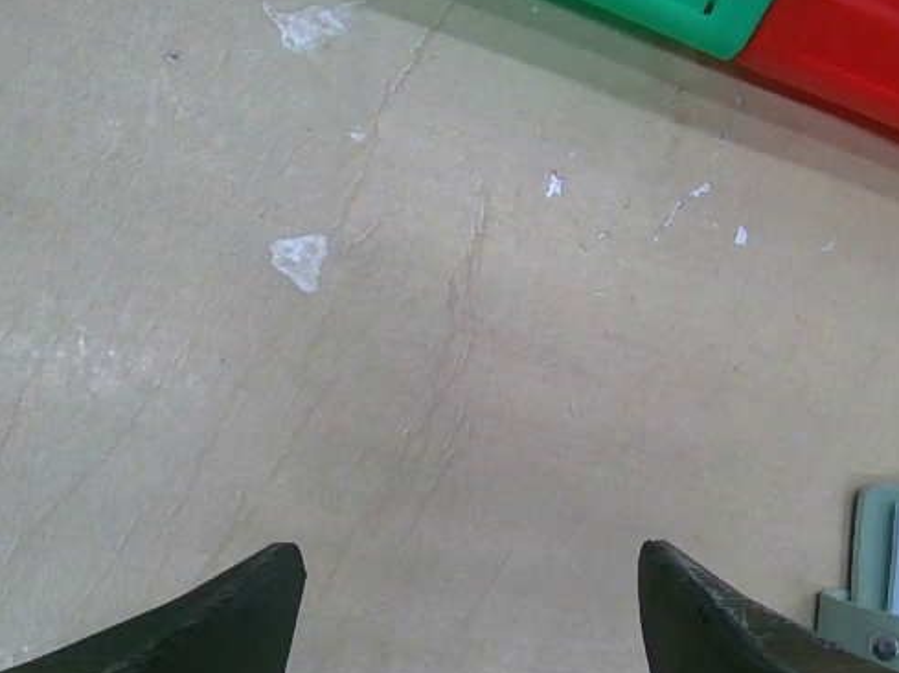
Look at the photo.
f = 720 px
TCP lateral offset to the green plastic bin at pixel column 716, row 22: 7.2 cm right
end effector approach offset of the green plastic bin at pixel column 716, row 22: 15.4 cm
